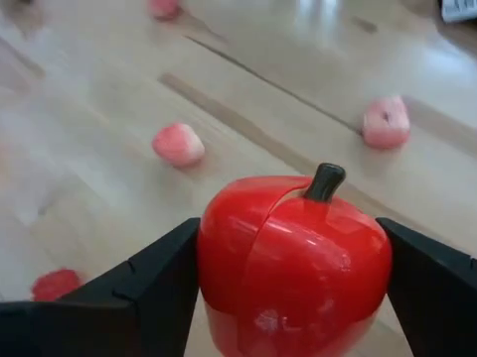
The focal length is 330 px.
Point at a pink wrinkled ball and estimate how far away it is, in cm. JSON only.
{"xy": [386, 120], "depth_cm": 18.8}
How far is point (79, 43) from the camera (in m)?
0.268
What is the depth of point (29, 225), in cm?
20.8
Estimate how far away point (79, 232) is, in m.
0.202
